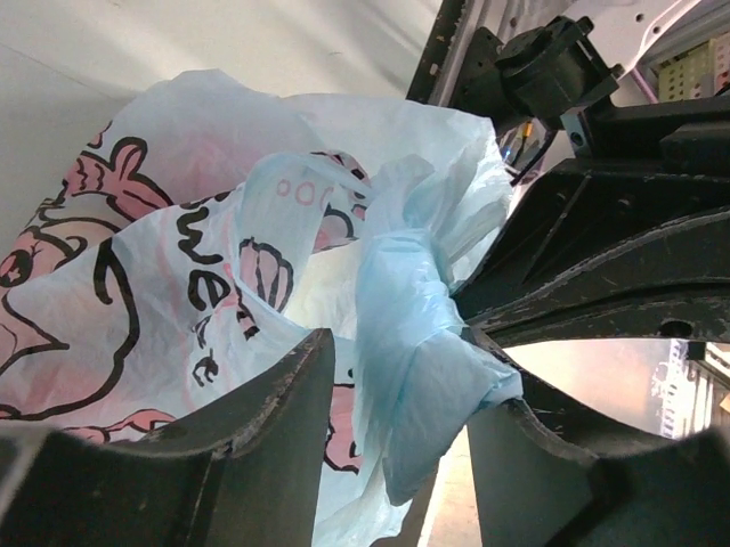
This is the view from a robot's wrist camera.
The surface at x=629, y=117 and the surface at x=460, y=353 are 10.8 centimeters apart.
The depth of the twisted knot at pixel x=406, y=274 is 14.8 centimeters.
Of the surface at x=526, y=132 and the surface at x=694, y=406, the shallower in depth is the surface at x=526, y=132.
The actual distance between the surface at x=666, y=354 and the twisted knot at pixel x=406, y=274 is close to 64.8 centimeters.
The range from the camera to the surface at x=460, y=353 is 11.8 centimeters.
